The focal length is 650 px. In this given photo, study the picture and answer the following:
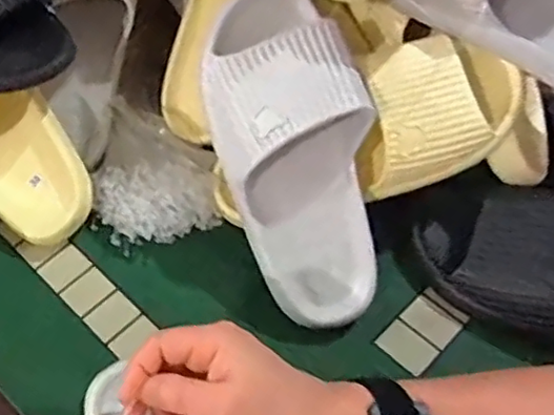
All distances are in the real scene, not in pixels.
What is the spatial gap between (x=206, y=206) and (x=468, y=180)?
0.212m

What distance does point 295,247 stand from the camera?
505mm

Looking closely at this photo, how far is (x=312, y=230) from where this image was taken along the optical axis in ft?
1.664

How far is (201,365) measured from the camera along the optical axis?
38.9cm

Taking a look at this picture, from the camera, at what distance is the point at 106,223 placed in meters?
0.539

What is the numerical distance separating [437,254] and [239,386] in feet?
0.764

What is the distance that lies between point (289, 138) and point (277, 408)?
7.34 inches

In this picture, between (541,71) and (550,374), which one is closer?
(550,374)

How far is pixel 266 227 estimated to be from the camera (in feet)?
1.648

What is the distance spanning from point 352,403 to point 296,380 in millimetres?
35

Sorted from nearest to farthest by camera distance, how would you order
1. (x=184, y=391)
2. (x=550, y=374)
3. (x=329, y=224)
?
(x=184, y=391), (x=550, y=374), (x=329, y=224)

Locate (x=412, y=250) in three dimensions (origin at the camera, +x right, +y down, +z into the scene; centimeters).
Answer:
(10.7, 3.6, 55.8)

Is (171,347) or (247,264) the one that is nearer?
(171,347)

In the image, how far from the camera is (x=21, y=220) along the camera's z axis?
517 millimetres

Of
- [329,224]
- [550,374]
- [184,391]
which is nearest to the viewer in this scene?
[184,391]

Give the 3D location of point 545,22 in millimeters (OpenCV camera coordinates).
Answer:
(194, -137, 533)

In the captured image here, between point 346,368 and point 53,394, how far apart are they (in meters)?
0.224

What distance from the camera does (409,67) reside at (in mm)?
515

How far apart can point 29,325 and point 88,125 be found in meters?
0.192

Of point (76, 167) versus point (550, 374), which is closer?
point (550, 374)

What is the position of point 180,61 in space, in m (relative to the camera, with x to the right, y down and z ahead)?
(-0.089, -0.132, 0.586)

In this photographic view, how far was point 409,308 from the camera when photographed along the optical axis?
53.6cm

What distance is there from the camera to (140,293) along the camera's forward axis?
20.45 inches
